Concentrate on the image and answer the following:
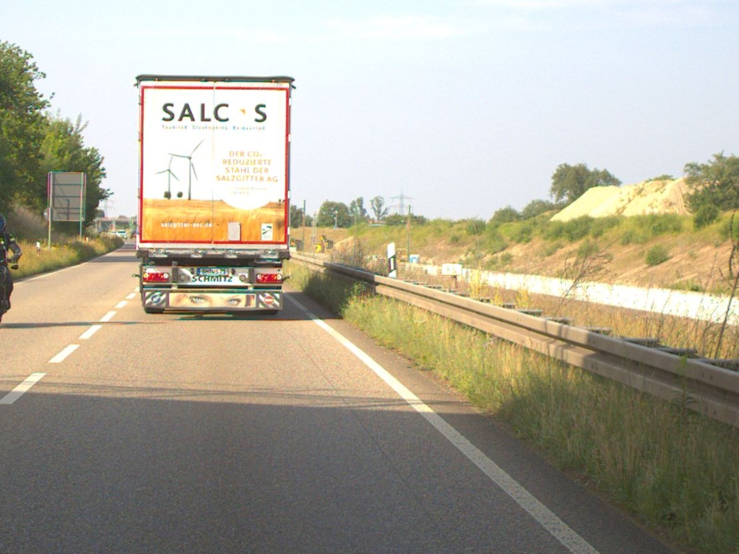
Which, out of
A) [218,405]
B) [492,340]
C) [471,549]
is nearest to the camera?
[471,549]

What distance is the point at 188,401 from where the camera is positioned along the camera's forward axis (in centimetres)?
2008

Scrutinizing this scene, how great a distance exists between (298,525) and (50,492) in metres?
1.95

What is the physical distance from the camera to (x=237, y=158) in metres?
37.0

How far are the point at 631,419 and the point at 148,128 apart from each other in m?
23.3

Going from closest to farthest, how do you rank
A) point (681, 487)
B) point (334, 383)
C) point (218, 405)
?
point (681, 487) < point (218, 405) < point (334, 383)

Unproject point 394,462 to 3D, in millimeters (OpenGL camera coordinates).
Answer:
(162, -1216, -15077)

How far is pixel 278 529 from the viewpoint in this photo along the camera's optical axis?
1178 cm

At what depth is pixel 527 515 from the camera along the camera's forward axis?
1237 centimetres

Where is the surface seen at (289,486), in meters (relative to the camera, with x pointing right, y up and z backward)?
(-0.48, -1.25, -13.69)

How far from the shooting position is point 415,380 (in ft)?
76.3

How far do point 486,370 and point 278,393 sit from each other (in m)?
1.94

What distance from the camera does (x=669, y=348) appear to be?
16.3 m

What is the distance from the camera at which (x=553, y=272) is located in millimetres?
23893

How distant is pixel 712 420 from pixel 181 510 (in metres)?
2.88

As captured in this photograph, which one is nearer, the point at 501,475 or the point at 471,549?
the point at 471,549

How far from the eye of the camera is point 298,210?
122ft

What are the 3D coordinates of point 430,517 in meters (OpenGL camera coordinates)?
(0.33, -1.29, -12.40)

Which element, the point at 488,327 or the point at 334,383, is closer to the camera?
the point at 334,383

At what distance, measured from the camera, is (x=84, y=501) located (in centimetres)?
1285

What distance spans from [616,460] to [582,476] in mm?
431

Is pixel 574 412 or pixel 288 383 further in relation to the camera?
pixel 288 383

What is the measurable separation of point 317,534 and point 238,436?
16.9 feet
